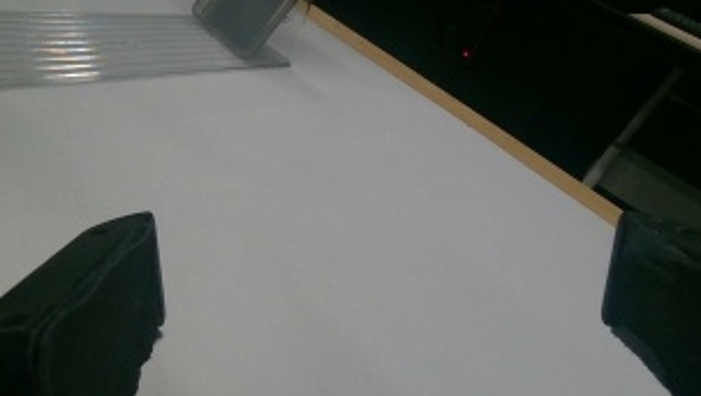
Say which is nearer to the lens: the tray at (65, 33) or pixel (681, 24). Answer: The tray at (65, 33).
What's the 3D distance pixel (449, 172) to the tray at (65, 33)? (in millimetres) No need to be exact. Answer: 286 millimeters.
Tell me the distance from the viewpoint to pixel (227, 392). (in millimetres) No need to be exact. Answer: 182 millimeters.
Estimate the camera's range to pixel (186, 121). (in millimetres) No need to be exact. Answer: 308 millimeters.
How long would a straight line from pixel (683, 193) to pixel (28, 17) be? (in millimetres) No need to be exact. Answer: 1700 millimeters.
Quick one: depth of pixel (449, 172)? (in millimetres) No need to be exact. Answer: 381 millimeters.
